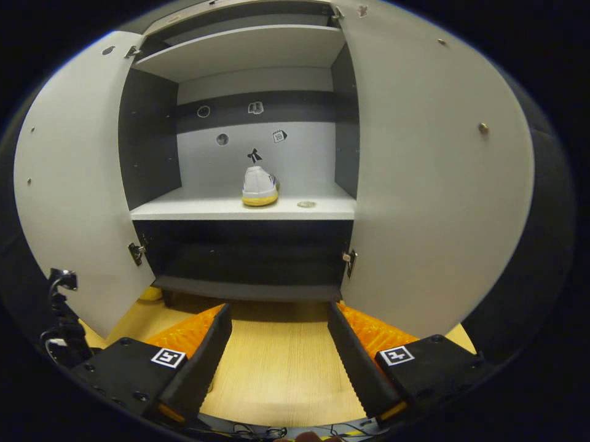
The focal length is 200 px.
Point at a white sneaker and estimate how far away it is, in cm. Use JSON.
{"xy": [262, 185], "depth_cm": 30.5}
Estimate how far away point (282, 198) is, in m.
0.38
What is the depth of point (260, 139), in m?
0.52
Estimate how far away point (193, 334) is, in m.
0.09
